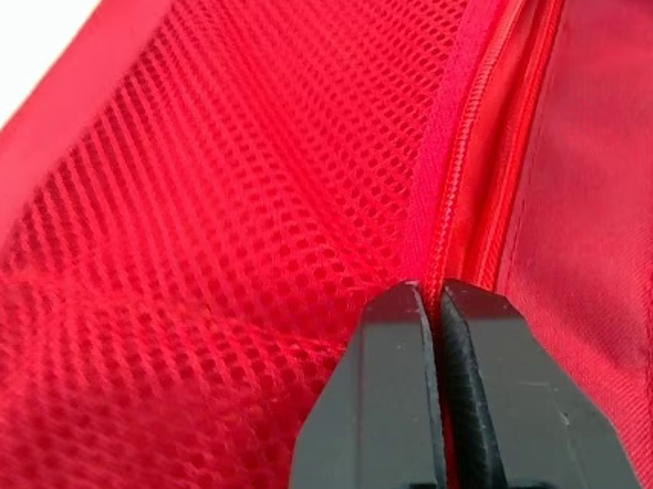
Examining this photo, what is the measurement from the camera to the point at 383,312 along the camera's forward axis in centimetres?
8.2

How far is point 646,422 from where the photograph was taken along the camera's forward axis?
9.5 centimetres

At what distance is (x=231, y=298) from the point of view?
111mm

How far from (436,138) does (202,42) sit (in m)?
0.07

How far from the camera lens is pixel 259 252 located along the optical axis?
11.5 cm

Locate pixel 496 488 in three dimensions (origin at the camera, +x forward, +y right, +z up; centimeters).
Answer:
(5.7, 1.7, -2.4)

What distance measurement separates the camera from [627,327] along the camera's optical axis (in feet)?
0.34

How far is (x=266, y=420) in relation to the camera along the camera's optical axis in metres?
0.10

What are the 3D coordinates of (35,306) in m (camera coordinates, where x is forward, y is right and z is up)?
(0.118, -0.055, -0.012)

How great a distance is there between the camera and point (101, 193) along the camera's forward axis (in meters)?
0.14

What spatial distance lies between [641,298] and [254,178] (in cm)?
7.9

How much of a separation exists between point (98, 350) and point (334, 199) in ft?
0.17

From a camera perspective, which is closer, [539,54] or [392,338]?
[392,338]

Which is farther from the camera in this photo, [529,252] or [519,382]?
[529,252]

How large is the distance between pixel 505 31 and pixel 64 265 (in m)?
0.11

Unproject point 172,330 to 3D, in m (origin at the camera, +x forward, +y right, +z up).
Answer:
(0.109, -0.027, -0.015)

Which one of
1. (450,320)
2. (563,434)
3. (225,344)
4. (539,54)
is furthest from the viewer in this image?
(539,54)

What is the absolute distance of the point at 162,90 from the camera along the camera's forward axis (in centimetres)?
15.1

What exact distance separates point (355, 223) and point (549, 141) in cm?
4.6

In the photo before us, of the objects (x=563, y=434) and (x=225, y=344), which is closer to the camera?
(x=563, y=434)

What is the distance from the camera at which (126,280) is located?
0.390ft

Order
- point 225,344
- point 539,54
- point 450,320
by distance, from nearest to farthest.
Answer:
1. point 450,320
2. point 225,344
3. point 539,54

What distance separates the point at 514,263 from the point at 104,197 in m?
0.09
